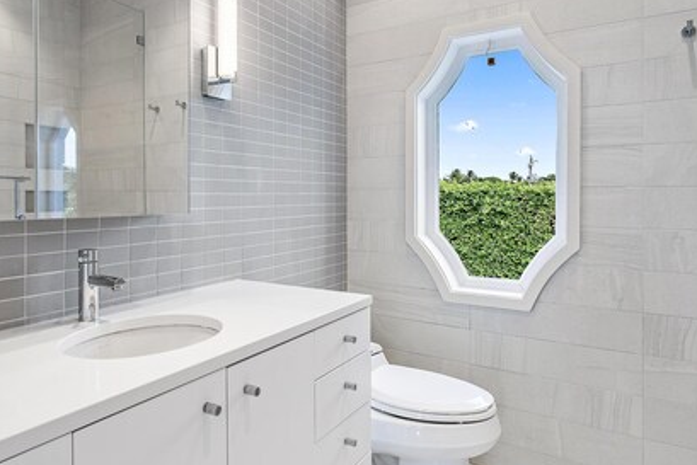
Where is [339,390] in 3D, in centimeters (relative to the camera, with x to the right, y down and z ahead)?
(-3, 45, 153)

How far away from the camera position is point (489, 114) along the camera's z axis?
8.23 feet

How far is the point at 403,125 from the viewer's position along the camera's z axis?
2486mm

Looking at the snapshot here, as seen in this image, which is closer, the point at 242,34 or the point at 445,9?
the point at 242,34

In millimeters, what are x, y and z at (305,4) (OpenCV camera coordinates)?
(-197, -1032, 2253)

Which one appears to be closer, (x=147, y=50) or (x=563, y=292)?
(x=147, y=50)

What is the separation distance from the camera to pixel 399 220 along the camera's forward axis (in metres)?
2.53

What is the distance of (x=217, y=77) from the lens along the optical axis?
1.69 meters

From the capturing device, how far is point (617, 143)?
6.89ft

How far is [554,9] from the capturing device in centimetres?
216

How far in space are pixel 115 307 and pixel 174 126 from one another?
0.58 meters

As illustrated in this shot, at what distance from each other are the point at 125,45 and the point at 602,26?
70.0 inches

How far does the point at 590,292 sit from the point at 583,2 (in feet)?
3.74

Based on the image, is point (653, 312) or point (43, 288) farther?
point (653, 312)

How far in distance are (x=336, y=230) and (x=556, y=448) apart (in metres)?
1.28

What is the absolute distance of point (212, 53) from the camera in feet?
5.55

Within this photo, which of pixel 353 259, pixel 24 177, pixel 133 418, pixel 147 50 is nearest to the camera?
pixel 133 418

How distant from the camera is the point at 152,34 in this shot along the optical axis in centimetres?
149

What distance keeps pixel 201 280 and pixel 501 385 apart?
1393 mm

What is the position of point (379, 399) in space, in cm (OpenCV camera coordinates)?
(10, 60, 196)

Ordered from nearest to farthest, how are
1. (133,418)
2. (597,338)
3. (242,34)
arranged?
(133,418) → (242,34) → (597,338)

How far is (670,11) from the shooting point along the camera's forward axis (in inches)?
77.9

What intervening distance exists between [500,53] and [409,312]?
1.26 meters
